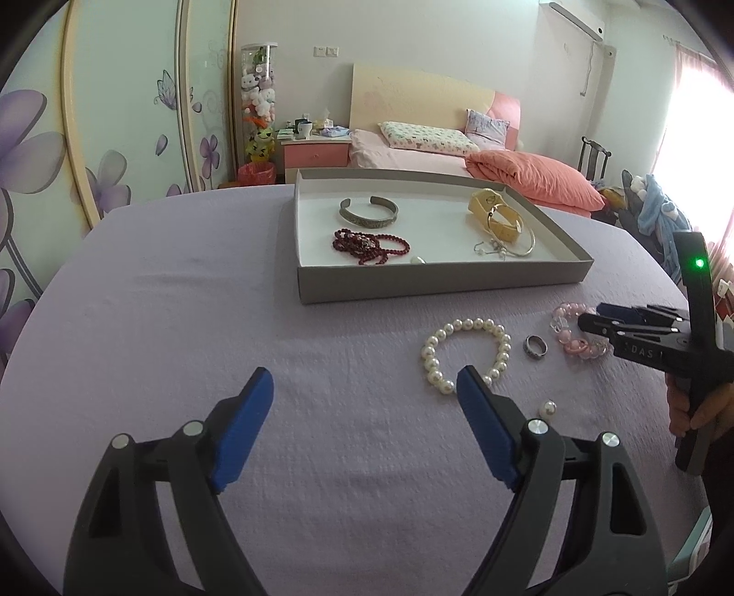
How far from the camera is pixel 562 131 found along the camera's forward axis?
2.005 metres

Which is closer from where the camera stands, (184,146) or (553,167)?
(184,146)

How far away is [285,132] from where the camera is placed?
1653 mm

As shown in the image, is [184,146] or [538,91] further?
[538,91]

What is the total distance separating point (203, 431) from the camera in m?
0.066

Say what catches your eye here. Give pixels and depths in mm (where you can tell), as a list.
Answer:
- pearl bracelet (466, 360)
- grey tray (440, 282): 218 mm
- bed (424, 161): 1463 mm
- pink bead bracelet (573, 332)
- pearl earring (548, 407): 150 mm
- silver ring (536, 345)

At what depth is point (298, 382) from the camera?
163 mm

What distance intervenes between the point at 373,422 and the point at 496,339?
0.115 m

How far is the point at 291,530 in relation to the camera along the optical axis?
0.328 ft

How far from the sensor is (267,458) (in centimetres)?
12.7

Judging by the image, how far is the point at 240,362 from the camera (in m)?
0.167

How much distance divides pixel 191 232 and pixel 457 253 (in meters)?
0.292

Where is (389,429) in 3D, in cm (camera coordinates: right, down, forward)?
(1.3, 7.4, 14.7)

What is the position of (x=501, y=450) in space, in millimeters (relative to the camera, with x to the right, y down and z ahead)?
(41, 45, 68)

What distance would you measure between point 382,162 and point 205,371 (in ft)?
4.785

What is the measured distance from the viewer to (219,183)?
155.4 centimetres

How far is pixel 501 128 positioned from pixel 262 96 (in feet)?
6.108

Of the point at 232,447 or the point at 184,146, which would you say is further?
the point at 184,146
